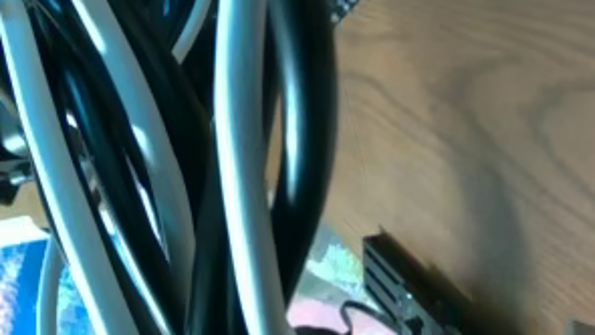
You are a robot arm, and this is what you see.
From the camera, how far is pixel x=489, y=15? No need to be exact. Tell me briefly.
Roughly 43 centimeters.

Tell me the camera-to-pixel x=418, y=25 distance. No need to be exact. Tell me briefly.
The depth is 52 centimeters.

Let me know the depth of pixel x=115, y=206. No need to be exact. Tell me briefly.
Maybe 9 centimeters.

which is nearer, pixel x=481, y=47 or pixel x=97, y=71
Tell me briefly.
pixel x=97, y=71

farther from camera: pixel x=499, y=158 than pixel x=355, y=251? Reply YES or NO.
NO

